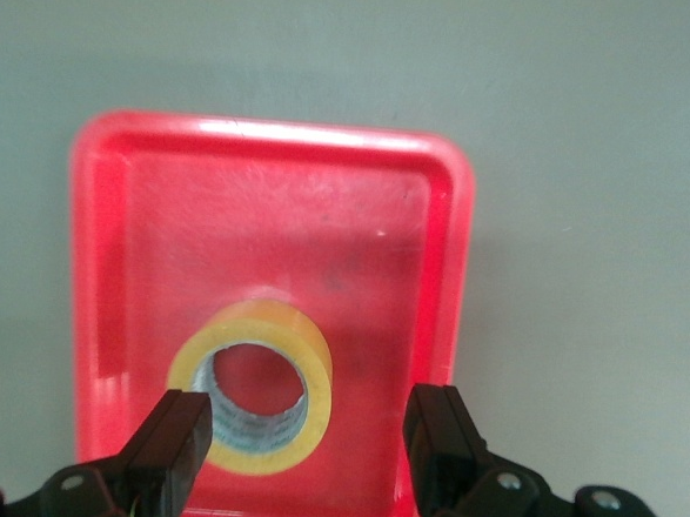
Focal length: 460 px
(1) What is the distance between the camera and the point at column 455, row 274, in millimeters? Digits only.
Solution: 309
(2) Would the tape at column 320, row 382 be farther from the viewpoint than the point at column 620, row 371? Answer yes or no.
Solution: no
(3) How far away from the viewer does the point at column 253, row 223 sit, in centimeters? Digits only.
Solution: 32.7
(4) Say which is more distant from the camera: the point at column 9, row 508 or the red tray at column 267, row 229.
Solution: red tray at column 267, row 229
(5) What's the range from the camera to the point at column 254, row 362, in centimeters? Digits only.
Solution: 34.7
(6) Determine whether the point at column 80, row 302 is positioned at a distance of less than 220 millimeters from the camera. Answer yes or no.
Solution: no
